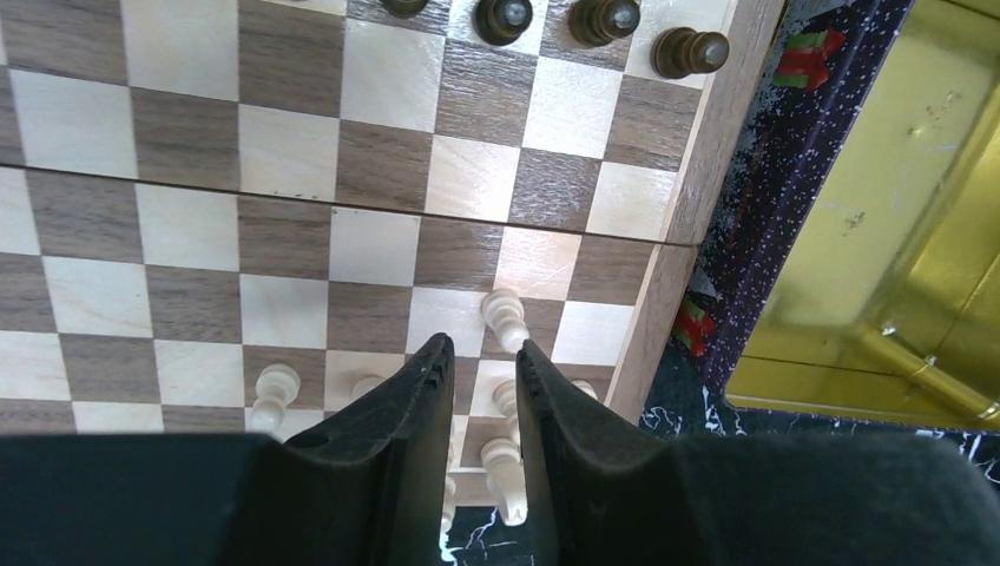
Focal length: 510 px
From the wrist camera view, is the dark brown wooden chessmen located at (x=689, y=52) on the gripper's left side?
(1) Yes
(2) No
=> (2)
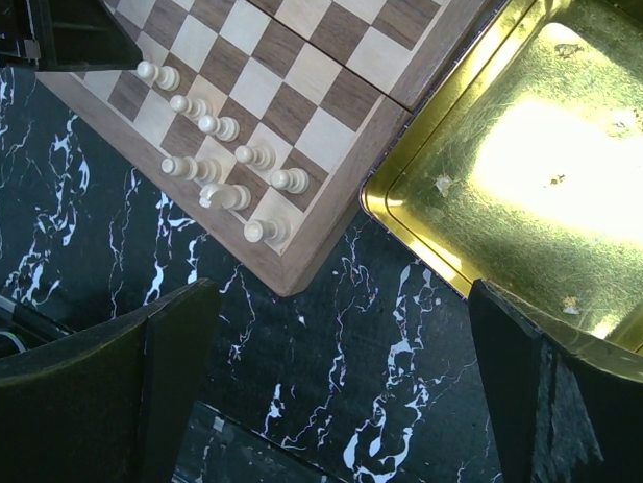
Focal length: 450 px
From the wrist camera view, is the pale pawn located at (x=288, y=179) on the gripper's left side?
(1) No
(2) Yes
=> (2)
